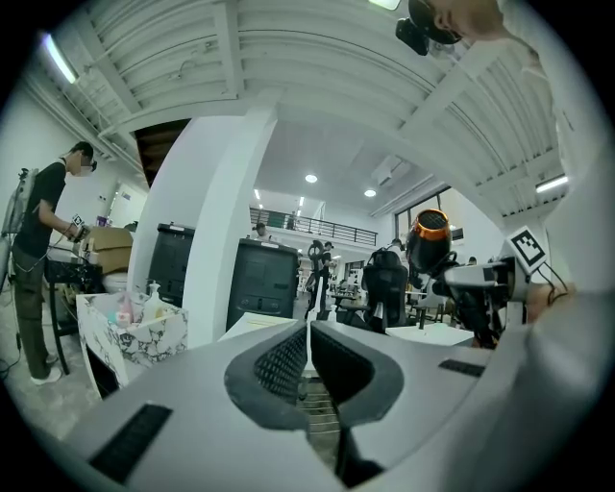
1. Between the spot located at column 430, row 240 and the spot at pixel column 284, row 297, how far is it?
108.5 centimeters
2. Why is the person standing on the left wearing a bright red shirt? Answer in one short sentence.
The person on the left is wearing a dark shirt, not a bright red one.
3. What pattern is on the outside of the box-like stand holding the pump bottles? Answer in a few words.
Black and white marble-like pattern
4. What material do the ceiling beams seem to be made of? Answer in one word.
Metal
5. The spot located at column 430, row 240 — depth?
19.3 centimeters
